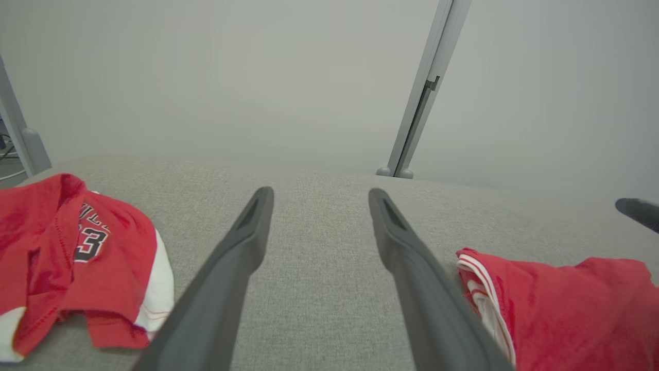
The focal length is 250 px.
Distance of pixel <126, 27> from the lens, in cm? 52.8 cm
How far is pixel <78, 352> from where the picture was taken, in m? 0.151 m
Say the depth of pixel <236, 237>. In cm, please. 8.3 cm
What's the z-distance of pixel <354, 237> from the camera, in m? 0.275 m
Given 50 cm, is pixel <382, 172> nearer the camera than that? no
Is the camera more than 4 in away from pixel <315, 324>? yes
